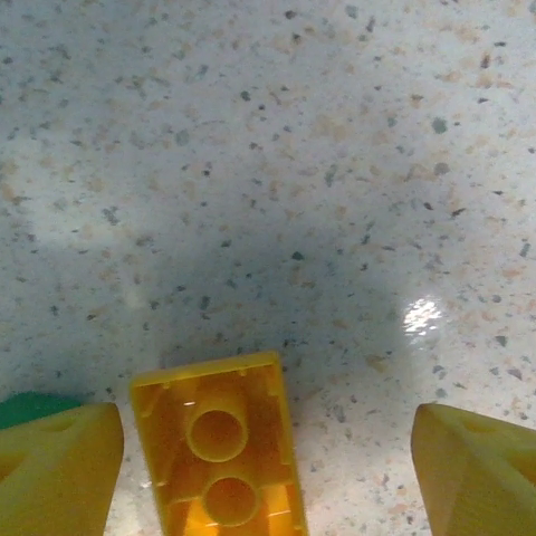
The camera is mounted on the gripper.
Q1. Shove the green lego at pixel x=8, y=412 away from the upside-down yellow-orange lego at pixel x=220, y=448: does it go left or right in this picture?
A1. Left

Q2. On the horizontal interval spanning the centers of the green lego at pixel x=8, y=412 and the upside-down yellow-orange lego at pixel x=220, y=448, which end, left or right, is the upside-down yellow-orange lego at pixel x=220, y=448 at?
A2. Right

